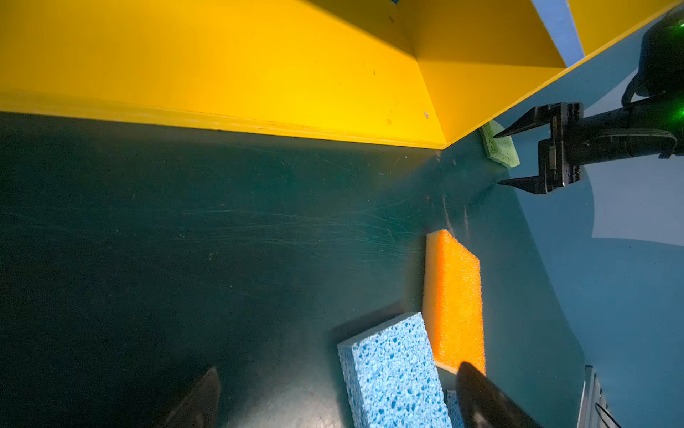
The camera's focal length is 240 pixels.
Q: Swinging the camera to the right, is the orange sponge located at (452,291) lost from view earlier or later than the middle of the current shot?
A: later
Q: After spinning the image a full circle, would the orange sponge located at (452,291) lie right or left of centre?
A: right
